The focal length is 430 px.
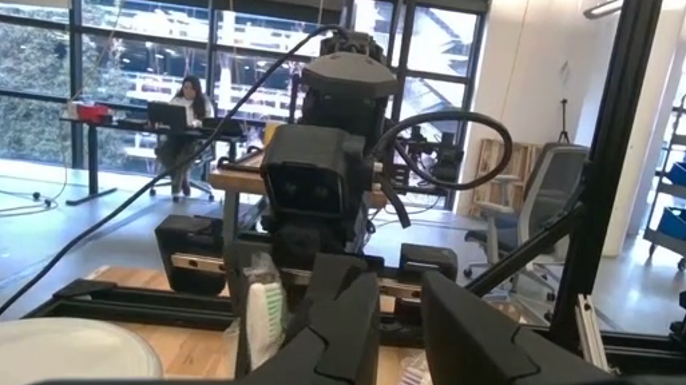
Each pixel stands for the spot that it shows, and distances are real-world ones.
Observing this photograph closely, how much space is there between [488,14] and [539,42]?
21.25 inches

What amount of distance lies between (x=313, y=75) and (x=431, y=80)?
4.289 meters

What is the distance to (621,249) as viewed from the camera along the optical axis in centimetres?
374.5

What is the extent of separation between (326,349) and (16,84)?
525.6 centimetres

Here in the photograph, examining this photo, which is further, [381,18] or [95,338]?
[381,18]

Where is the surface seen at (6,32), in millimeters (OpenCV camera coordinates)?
(-3073, -1455, 4147)

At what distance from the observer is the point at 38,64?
4.175 metres

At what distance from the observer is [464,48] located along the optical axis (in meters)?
4.255

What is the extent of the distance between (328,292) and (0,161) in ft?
17.395

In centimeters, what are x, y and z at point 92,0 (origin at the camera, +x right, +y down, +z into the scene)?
(-224.1, -172.0, 405.3)

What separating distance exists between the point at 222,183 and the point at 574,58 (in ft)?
11.874

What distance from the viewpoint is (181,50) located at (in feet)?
13.410

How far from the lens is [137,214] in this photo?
3.789 meters

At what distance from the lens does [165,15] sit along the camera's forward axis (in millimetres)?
4041

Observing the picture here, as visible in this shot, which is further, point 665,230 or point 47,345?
point 665,230

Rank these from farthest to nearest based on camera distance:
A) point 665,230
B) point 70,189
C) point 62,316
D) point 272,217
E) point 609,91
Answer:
point 70,189, point 665,230, point 62,316, point 609,91, point 272,217

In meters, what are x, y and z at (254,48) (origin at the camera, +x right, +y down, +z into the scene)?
(-0.809, -1.322, 4.097)

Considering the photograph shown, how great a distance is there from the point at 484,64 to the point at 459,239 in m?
1.701

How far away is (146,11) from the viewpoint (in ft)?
13.261

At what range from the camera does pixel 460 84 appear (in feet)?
14.206

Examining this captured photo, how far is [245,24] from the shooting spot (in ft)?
13.358

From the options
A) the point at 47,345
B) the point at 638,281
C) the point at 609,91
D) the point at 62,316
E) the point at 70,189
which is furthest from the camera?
the point at 70,189

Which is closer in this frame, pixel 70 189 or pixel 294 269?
pixel 294 269
